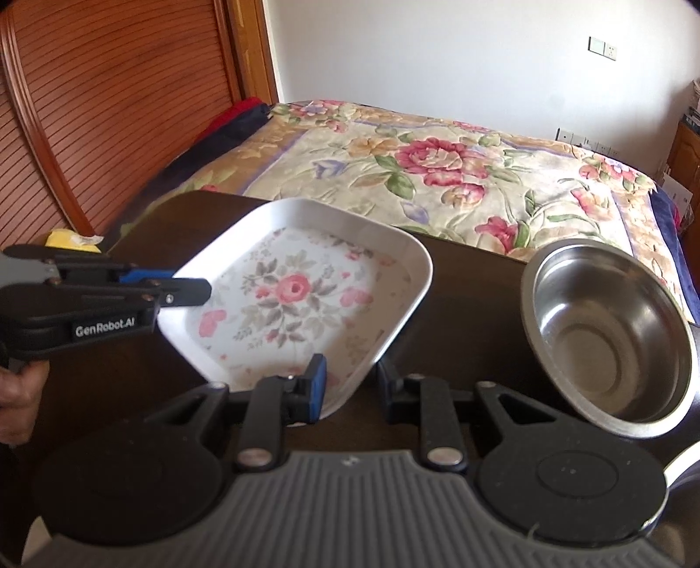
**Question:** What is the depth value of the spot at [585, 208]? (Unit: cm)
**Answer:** ~67.0cm

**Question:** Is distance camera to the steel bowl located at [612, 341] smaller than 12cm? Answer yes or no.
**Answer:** no

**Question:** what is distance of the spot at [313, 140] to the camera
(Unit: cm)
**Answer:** ~89.2cm

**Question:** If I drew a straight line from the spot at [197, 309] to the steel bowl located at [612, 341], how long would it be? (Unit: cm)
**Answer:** ~27.0cm

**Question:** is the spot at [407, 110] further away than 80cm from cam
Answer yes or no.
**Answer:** yes

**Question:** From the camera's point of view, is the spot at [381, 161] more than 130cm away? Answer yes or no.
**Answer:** no

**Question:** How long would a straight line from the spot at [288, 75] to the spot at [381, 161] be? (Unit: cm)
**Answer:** ~142.8cm

